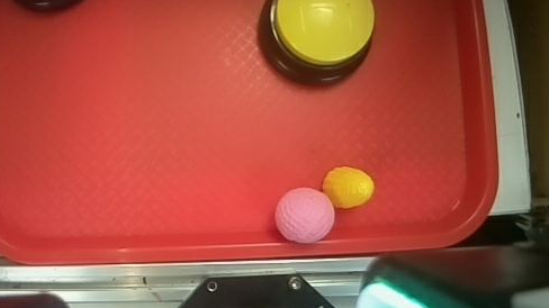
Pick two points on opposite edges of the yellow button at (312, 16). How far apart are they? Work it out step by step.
Actual size ≈ 7.1 cm
Endpoints: (275, 16), (374, 16)
Size in the image = 374 - 275 = 99 px
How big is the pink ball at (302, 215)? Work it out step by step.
Actual size ≈ 4.1 cm
Endpoints: (276, 215), (334, 215)
Size in the image = 334 - 276 = 58 px
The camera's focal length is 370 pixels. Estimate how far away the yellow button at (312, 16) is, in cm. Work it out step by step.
Depth = focal length · actual size / size in the image = 370 · 7.1 / 99 = 26.5 cm
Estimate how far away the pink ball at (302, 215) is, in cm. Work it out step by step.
Depth = focal length · actual size / size in the image = 370 · 4.1 / 58 = 26.2 cm
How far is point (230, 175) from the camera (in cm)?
28.9
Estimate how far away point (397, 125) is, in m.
0.292
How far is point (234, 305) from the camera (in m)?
0.267
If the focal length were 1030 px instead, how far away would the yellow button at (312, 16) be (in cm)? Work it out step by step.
Depth = focal length · actual size / size in the image = 1030 · 7.1 / 99 = 73.9 cm
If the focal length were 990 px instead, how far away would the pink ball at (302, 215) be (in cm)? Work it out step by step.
Depth = focal length · actual size / size in the image = 990 · 4.1 / 58 = 70.0 cm
